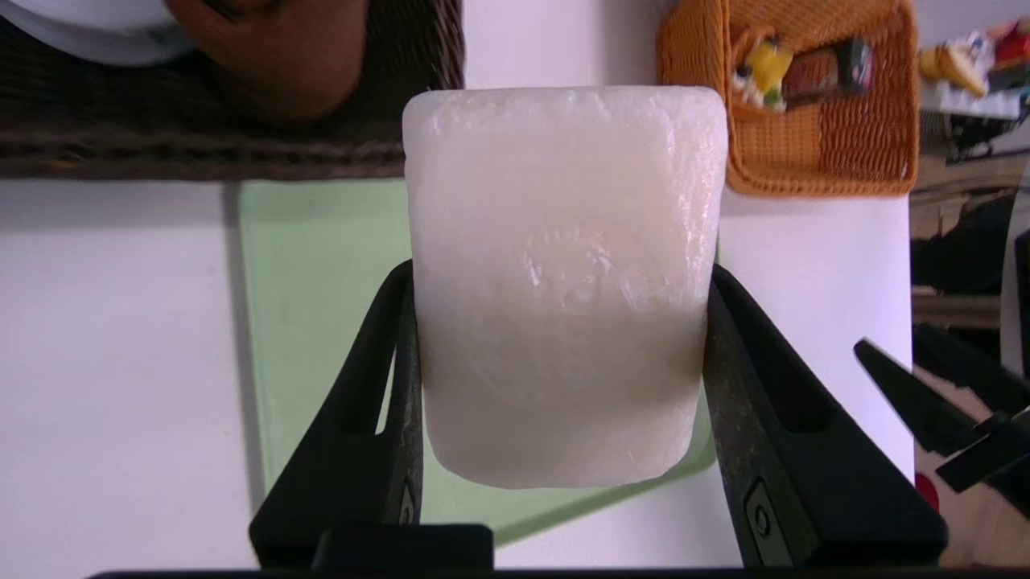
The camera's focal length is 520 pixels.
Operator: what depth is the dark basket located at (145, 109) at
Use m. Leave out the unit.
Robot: 0.255
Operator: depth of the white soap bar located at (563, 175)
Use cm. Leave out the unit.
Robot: 9.1
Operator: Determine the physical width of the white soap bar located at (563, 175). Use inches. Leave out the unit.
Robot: 2.2
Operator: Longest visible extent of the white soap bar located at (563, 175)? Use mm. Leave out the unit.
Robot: 78
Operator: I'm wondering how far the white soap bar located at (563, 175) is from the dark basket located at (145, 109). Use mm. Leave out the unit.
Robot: 261
